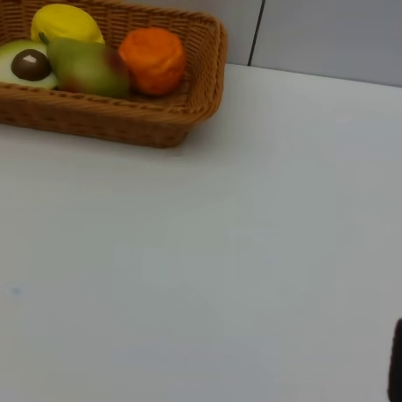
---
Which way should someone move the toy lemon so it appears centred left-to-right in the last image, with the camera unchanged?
right
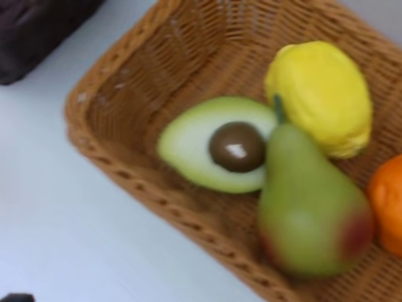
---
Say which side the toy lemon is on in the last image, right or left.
right
